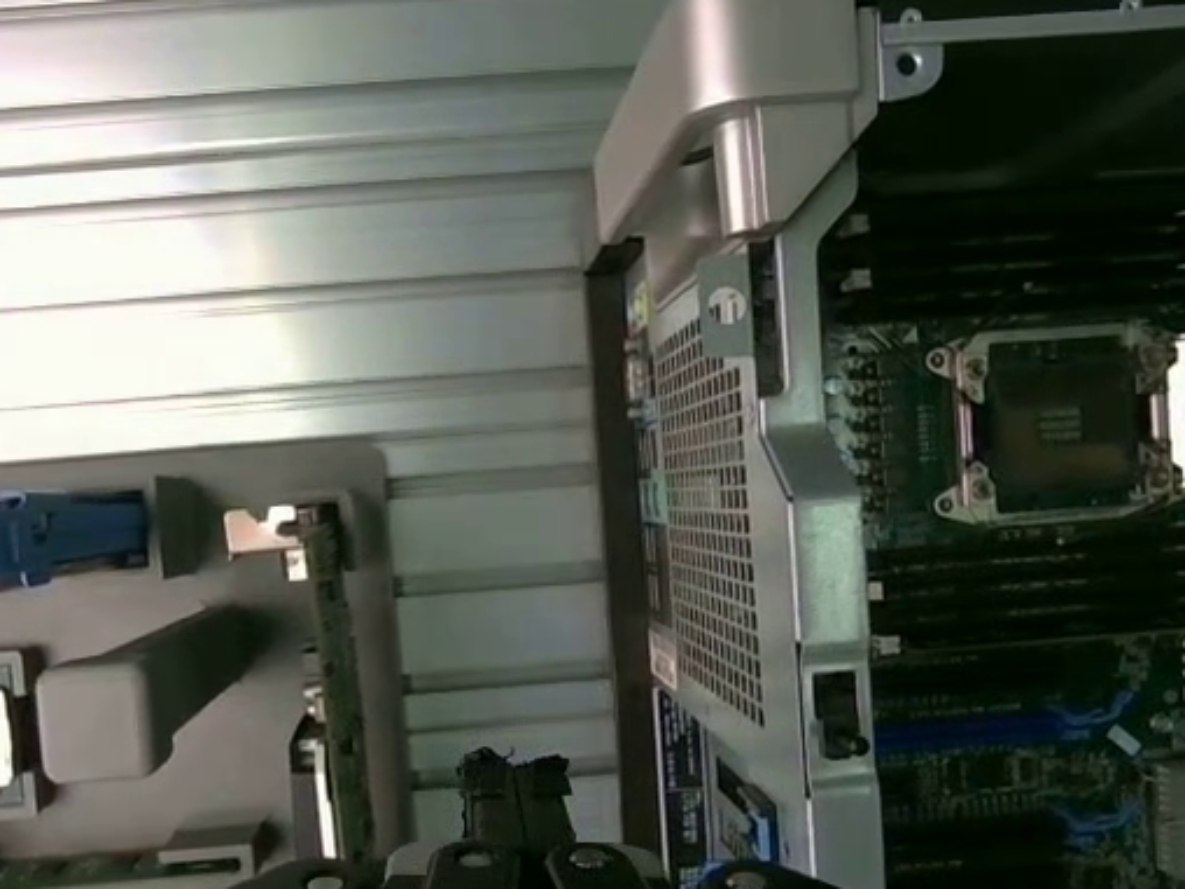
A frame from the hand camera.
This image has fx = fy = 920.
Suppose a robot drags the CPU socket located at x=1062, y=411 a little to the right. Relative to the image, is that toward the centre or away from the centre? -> away from the centre
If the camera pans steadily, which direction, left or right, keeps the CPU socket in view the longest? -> right
